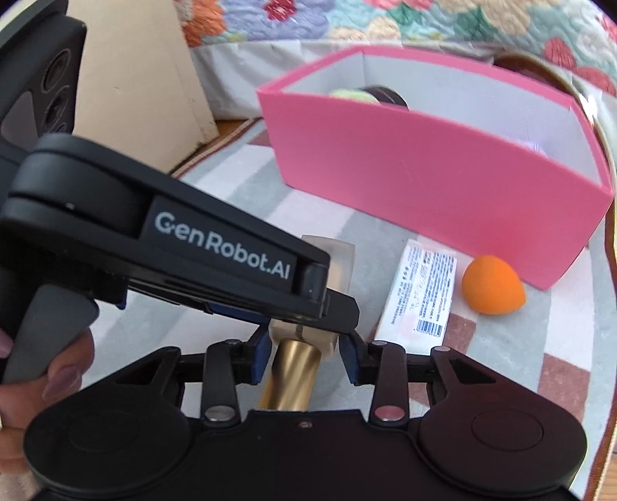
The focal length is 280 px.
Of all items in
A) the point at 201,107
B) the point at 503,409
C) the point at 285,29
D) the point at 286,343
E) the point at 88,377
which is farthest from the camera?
the point at 201,107

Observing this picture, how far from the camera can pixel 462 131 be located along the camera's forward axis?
0.451 ft

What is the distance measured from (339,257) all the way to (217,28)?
42.8 centimetres

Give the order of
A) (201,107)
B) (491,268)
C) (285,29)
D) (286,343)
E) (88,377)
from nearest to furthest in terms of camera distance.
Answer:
(286,343) → (491,268) → (88,377) → (285,29) → (201,107)

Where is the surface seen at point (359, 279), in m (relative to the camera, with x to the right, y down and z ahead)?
(0.041, 0.010, 0.214)

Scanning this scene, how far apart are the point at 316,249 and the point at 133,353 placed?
8.26 inches

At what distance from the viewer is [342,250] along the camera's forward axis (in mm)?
149

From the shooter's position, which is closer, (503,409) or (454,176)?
(503,409)

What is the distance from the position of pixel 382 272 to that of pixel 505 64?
355 mm

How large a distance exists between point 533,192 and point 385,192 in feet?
0.389

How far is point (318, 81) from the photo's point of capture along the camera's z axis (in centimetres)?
26.7

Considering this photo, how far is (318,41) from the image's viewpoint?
1.062 feet

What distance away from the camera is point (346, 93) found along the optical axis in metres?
0.257

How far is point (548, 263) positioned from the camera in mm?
155

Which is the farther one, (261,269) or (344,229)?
(344,229)

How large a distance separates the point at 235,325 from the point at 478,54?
1.438 feet

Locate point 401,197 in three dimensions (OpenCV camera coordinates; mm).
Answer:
(76, -54, 212)

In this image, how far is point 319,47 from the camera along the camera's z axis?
329mm

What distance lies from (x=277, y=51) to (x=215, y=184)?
23.3cm

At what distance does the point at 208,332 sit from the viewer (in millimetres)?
206

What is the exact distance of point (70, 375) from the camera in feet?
0.209

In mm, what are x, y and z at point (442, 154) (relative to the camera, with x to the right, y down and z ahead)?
(88, -71, 159)

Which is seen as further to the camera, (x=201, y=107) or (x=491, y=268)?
(x=201, y=107)
